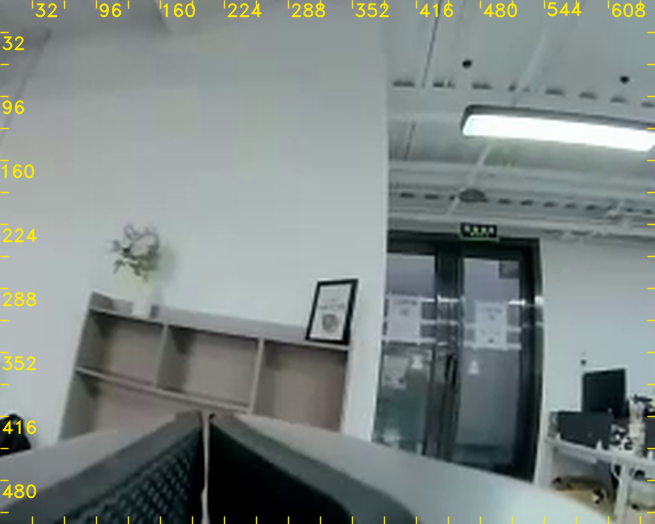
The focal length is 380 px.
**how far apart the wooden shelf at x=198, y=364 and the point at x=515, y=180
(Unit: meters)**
2.93m

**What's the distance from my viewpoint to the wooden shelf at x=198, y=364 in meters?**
1.27m

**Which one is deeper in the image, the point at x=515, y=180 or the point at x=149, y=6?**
The point at x=515, y=180

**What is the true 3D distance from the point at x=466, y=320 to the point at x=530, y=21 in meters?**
2.95m

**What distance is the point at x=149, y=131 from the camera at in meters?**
1.53m

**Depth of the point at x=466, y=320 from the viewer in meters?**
4.17m

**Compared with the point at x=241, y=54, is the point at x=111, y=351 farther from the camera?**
Nope

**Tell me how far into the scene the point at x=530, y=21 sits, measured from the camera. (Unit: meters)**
1.89m

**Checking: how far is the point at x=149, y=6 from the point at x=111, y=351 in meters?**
1.88m

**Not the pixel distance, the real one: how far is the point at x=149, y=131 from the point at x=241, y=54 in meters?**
0.58m

